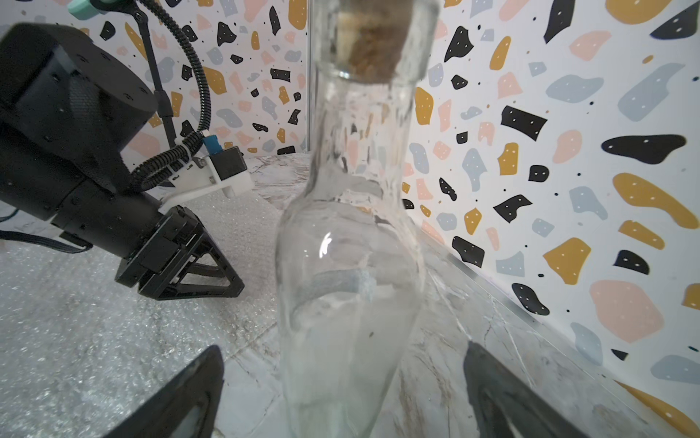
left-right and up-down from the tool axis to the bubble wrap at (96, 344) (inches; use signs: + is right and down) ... [-10, 5]
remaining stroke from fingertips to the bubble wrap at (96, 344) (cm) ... 10
